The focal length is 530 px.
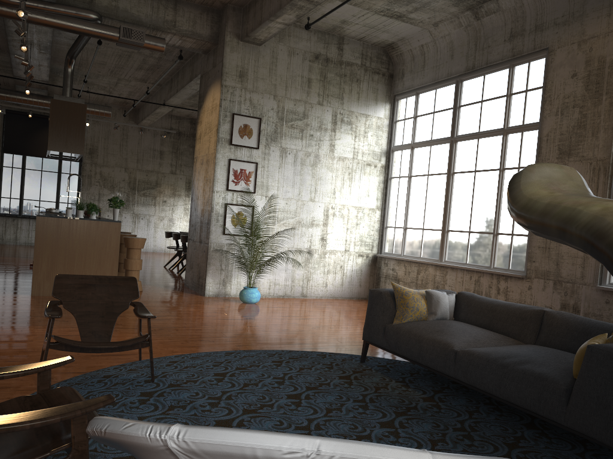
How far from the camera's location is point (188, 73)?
512 inches

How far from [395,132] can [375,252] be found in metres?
2.55

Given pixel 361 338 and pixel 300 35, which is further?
pixel 300 35

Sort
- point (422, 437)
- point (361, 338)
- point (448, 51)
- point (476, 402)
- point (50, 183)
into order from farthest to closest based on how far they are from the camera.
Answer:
1. point (50, 183)
2. point (448, 51)
3. point (361, 338)
4. point (476, 402)
5. point (422, 437)

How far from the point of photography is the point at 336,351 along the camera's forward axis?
6183mm

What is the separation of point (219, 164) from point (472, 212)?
14.9 feet

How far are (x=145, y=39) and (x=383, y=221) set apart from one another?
575 centimetres

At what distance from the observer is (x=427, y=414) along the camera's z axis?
4.22m

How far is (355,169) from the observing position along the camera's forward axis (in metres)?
10.9

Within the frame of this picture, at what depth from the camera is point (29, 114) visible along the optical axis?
1620 cm

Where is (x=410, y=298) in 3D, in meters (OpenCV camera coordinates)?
(1.04, 0.52, 5.32)

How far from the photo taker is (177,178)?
20368 millimetres

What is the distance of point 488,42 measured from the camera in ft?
29.0

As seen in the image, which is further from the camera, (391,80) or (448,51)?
(391,80)

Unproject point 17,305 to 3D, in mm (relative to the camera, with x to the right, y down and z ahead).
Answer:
(-3984, 815, 7303)

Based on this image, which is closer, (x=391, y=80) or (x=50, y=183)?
(x=391, y=80)

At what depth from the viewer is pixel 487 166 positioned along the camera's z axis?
8.78 m

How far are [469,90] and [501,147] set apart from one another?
4.63 ft

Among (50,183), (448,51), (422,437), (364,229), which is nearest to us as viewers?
(422,437)

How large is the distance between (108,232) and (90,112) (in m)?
8.45

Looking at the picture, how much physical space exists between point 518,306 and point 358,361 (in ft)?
5.74

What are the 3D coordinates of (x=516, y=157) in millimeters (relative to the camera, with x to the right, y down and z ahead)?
(3275, -1389, 8258)

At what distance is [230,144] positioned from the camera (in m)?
9.68
